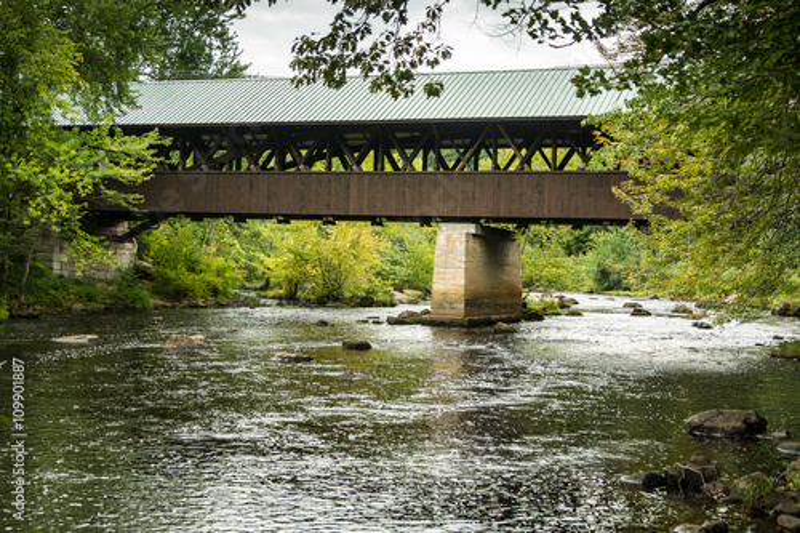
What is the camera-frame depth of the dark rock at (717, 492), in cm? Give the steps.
Opposite edges: (703, 491), (729, 491)
True size across the line of sight ≈ 19.4 cm
Apparent size = 729 - 703 = 26 px
Focal length ≈ 750 px
Distance from the camera = focal length * true size / apparent size = 750 * 19.4 / 26 = 559.6 cm
